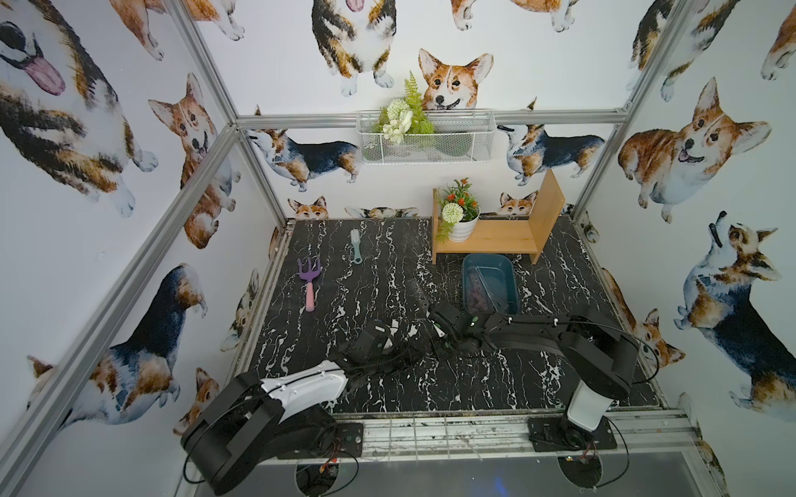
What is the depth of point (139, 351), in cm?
61.0
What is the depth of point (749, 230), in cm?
63.3
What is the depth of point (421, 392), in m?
0.83
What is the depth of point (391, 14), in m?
0.76
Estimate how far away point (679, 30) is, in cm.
76.8
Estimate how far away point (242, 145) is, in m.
0.98
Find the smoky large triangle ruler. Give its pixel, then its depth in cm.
(482, 299), 99.8 cm
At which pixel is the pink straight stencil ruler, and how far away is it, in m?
(479, 300), 0.998 m
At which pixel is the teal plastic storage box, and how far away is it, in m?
(490, 281), 1.056 m
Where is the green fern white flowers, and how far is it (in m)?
(401, 117), 0.805 m
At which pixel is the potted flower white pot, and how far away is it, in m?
(459, 212), 0.934 m
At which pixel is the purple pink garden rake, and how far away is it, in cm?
(310, 299), 99.6 cm
